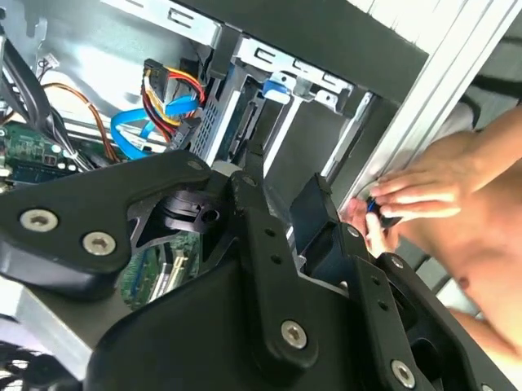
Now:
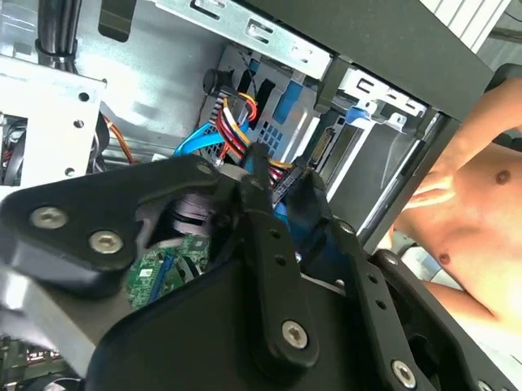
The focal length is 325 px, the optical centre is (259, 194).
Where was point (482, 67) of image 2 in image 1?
[408, 46]
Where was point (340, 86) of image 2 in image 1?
[234, 54]
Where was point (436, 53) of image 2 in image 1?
[342, 27]
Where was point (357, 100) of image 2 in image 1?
[270, 73]
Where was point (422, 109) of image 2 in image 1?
[346, 87]
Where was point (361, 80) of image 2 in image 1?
[258, 49]
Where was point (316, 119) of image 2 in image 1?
[237, 92]
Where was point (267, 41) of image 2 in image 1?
[144, 5]
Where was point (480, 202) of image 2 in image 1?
[507, 223]
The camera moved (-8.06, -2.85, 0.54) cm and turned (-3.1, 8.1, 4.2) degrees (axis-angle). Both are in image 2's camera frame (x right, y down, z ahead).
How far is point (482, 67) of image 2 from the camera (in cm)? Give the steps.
In image 1: (408, 46)
Lens distortion: small
Corrected for the turn = (408, 46) rotated by (3.1, -8.1, -4.2) degrees = (347, 24)
Shift in x = 347 - 482 = -135 px
Pixels from centre = 347 - 259 = 88 px
Depth = (focal length * move right - pixels from centre * move ahead) / shift = (325 * (-8.06) - 88 * 0.54) / (-135) = (-2619.5 - 47.52) / (-135) = -2667.02 / (-135) = 19.8 cm
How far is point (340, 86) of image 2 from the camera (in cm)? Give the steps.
In image 1: (234, 54)
Lens distortion: small
Corrected for the turn = (234, 54) rotated by (3.1, -8.1, -4.2) degrees = (174, 33)
Shift in x = 174 - 340 = -166 px
Pixels from centre = 174 - 259 = -85 px
Depth = (focal length * move right - pixels from centre * move ahead) / shift = (325 * (-8.06) - (-85) * 0.54) / (-166) = (-2619.5 - (-45.9)) / (-166) = -2573.6 / (-166) = 15.5 cm
